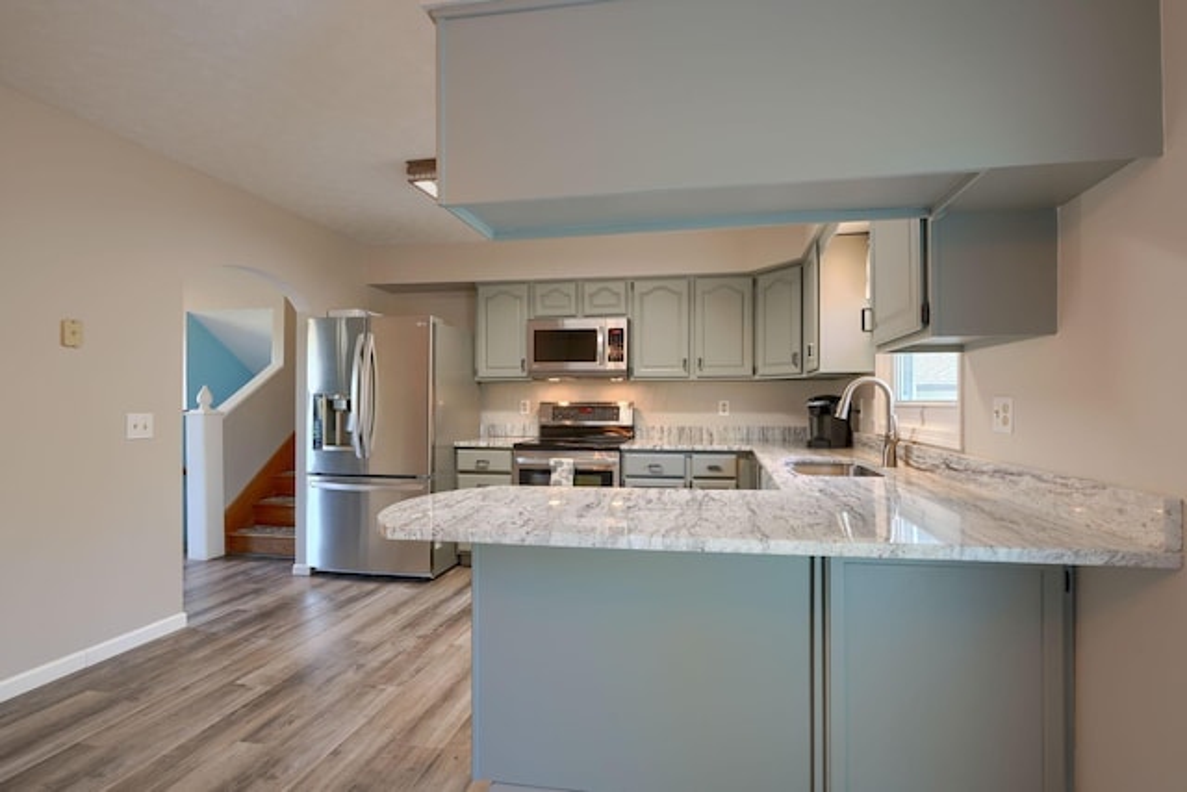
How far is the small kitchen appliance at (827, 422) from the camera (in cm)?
380.5
